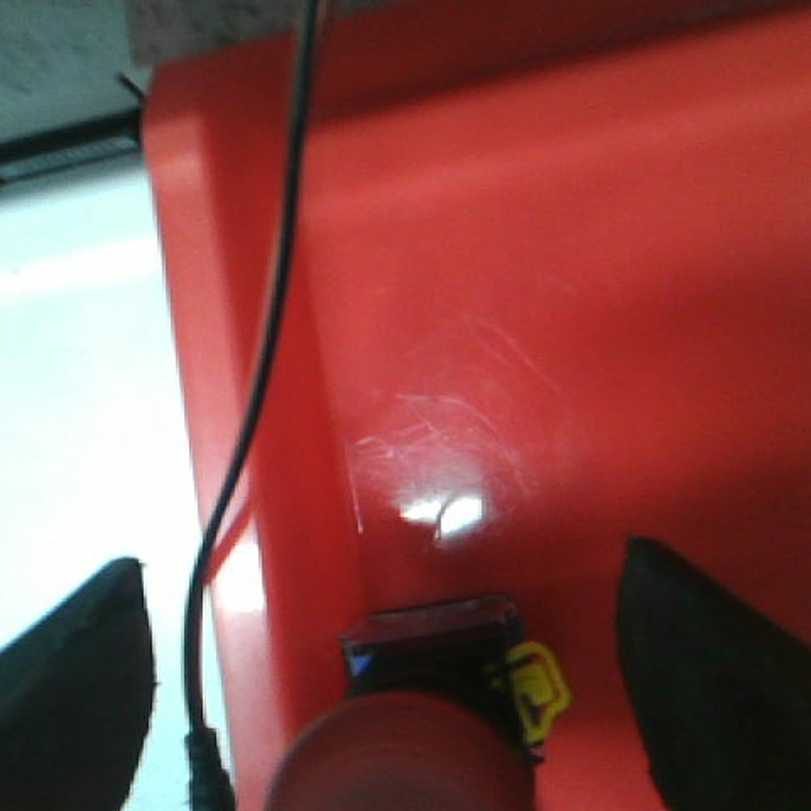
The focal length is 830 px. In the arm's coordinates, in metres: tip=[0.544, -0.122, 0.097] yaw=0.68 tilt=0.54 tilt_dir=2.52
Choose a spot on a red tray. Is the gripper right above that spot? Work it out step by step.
Red tray: pixel (609, 286)
Spot straight below the gripper: (443, 578)
Gap right in the picture ≈ 0.038 m
Gap up in the picture ≈ 0.063 m
Picture right, in the arm's axes = (cos(yaw), sin(yaw)) = (cos(0.68), sin(0.68)) = (0.778, 0.629)
Picture up, in the arm's axes = (-sin(yaw), cos(yaw)) = (-0.629, 0.778)
Move = gap right × picture right + gap up × picture up = 0.038 × (0.778, 0.629) + 0.063 × (-0.629, 0.778) = (-0.010, 0.073) m
New position = tip + move = (0.544, -0.122) + (-0.010, 0.073) = (0.534, -0.049) m
Length of the move = √((-0.010)² + 0.073²) = 0.074 m
Lined up (within 0.02 m)? 0.074 ≥ 0.02, so no
